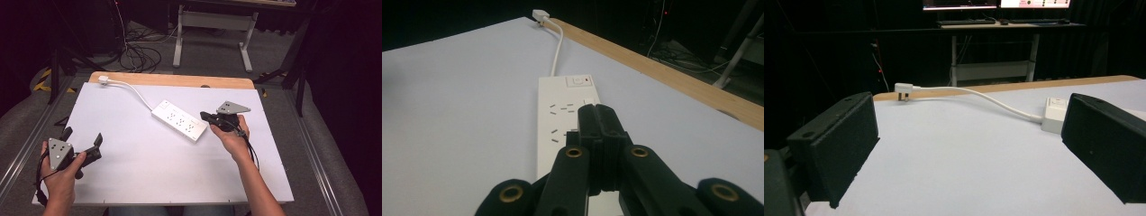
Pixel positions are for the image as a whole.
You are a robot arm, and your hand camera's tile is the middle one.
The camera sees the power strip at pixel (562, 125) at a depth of 0.238 meters.
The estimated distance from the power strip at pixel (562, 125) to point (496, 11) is 0.495 meters.
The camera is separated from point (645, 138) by 0.256 meters.
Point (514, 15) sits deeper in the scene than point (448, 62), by 0.227 meters.
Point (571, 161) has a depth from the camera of 0.067 meters.
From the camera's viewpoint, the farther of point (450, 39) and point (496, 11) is point (496, 11).
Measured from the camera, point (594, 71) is 0.375 meters away.
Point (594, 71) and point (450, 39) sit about 0.359 meters from each other.
